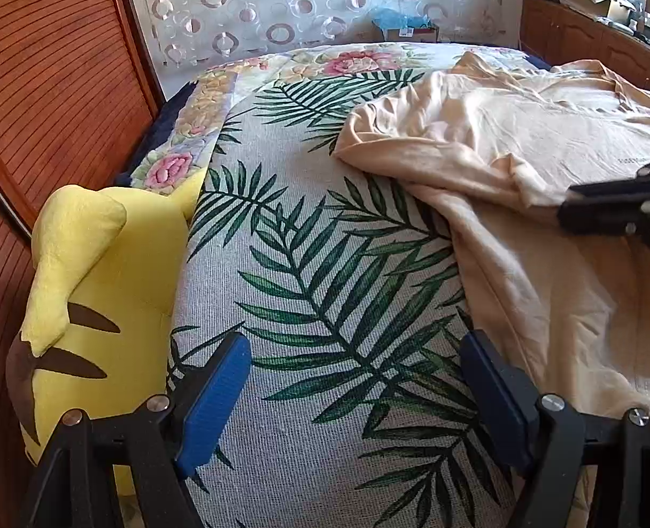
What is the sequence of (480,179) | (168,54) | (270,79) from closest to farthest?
(480,179)
(270,79)
(168,54)

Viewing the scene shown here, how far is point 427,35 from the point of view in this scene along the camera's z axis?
1351mm

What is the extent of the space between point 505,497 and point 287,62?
48.50 inches

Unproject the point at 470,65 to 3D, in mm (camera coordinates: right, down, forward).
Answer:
(124, -175, 232)

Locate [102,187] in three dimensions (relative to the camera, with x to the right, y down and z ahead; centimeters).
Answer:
(-54.7, -17.9, 65.7)

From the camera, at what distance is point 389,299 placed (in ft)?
0.429

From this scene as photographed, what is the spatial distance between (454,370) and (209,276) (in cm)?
11.4

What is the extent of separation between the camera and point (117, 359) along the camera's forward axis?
25.5cm

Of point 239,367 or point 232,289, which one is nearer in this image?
point 239,367

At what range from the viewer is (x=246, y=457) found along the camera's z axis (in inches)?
3.92

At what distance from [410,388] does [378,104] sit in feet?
0.546

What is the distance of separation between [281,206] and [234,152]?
0.071 m

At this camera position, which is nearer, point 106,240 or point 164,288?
point 106,240

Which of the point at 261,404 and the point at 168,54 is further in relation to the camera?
the point at 168,54

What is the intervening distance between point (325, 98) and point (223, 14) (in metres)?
1.755

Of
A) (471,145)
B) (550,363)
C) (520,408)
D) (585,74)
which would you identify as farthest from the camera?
(585,74)

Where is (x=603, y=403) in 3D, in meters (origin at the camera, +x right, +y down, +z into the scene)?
(0.095, 0.050, 0.076)

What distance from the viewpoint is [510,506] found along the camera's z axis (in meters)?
0.074

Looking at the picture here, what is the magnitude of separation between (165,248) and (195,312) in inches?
10.08

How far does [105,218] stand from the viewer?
28.4 cm

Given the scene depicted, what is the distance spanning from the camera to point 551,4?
3.503 ft

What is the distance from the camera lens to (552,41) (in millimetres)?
1216

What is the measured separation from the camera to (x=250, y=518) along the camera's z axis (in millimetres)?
86
